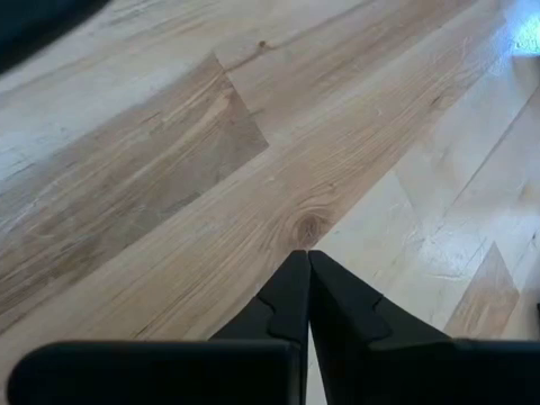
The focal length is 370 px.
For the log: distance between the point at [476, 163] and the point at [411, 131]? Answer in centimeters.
roughly 6.7 centimeters
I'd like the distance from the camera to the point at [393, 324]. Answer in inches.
roughly 2.5 inches
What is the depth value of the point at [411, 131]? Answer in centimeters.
roughly 19.5 centimeters
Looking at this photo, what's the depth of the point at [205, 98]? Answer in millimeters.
roughly 131 millimeters
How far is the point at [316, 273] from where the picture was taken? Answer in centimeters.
roughly 8.8 centimeters
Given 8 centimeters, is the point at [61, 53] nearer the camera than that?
no
